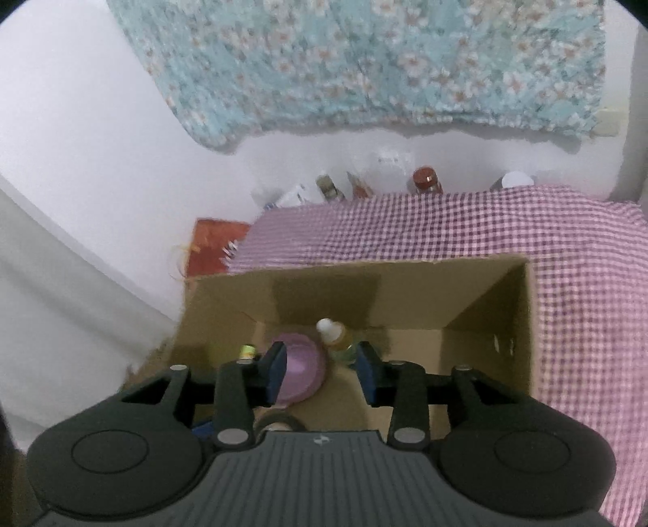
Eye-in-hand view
In camera coordinates, the spot at <127, 213> has a depth of 28.8 inches.
Between the spot at <120, 298> and the spot at <148, 152>, the greater distance from the camera belongs to the spot at <120, 298>.
Relative to the camera, the spot at <172, 457> sits at a depth of 1.8 inches.
In this image, the depth of the spot at <455, 248> is roughly 11.7 inches.
Of the two, the spot at <383, 64> and the spot at <280, 163>, the one nearest the camera is the spot at <383, 64>.
Measured point to point, the spot at <455, 248> and the spot at <120, 298> are 46.5 inches apart.
